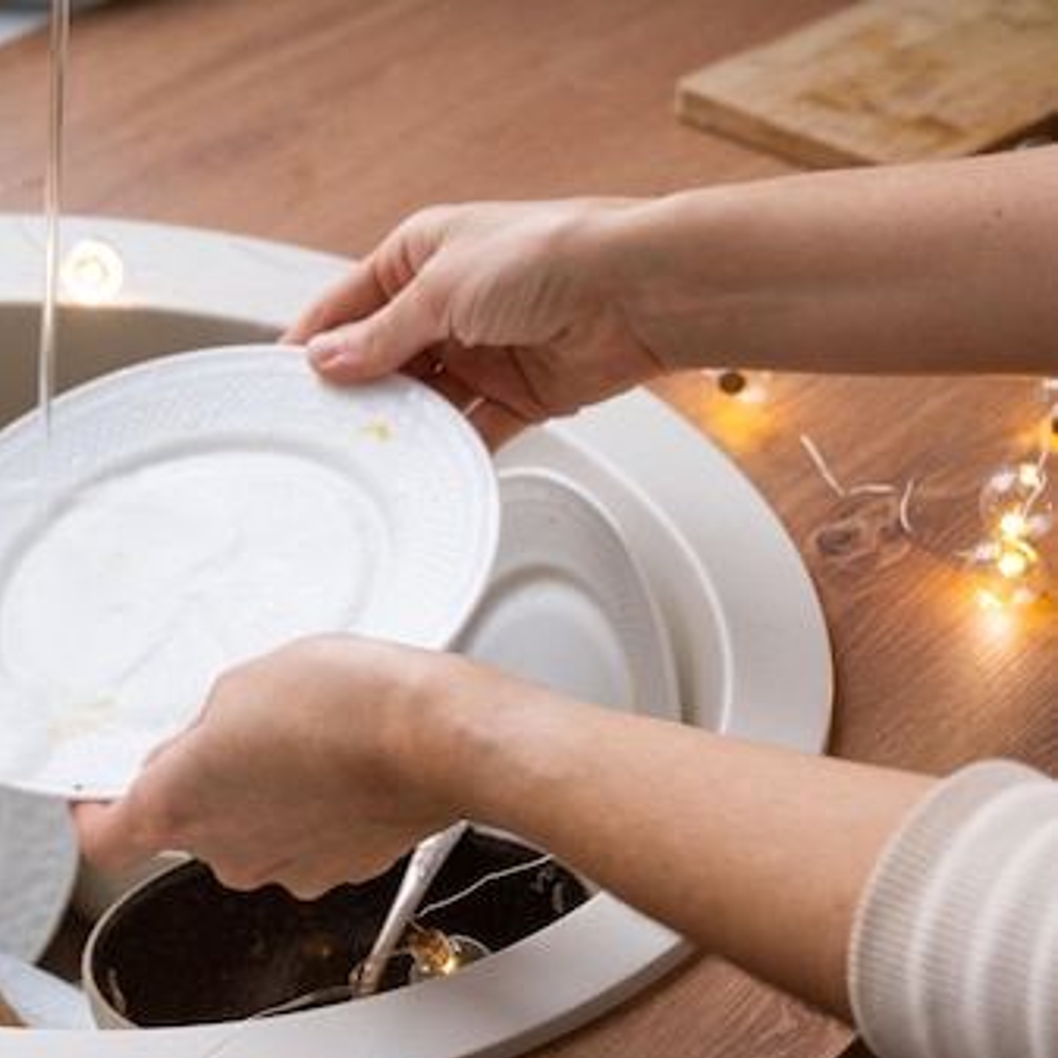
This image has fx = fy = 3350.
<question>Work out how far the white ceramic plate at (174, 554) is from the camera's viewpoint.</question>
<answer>Its depth is about 43.4 inches.</answer>
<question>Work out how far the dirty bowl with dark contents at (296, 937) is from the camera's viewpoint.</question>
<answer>Its depth is about 41.8 inches.</answer>
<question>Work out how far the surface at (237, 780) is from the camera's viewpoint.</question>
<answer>Its depth is about 37.2 inches.</answer>
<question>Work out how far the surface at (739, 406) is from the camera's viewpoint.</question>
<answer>Its depth is about 46.1 inches.</answer>
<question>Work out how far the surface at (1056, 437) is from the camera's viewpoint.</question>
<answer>Its depth is about 45.2 inches.</answer>
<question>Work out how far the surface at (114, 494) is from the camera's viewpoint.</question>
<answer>Its depth is about 44.5 inches.</answer>
